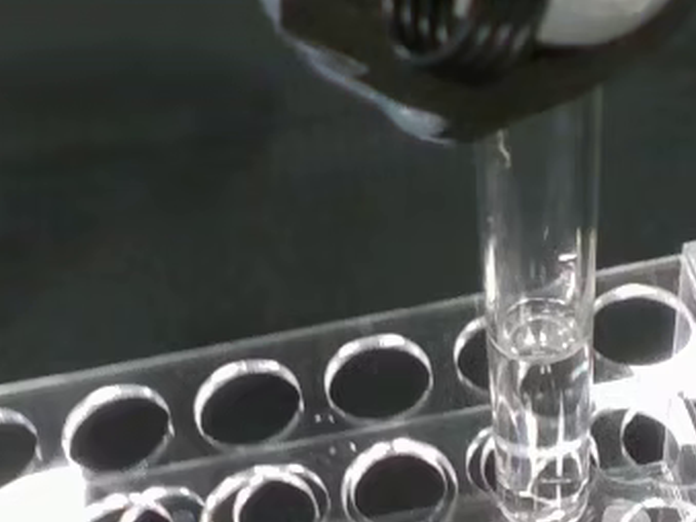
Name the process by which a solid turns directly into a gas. Sublimation
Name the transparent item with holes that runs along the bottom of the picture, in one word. Rack
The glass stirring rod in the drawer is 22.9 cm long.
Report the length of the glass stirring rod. The glass stirring rod is 22.9 cm long.
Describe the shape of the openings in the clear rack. Round holes
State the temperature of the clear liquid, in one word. Unknown
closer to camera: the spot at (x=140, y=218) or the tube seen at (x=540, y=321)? The tube seen at (x=540, y=321)
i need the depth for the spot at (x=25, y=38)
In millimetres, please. 439 mm
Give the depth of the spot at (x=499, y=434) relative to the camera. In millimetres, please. 205 mm
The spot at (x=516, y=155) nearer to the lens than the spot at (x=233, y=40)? Yes
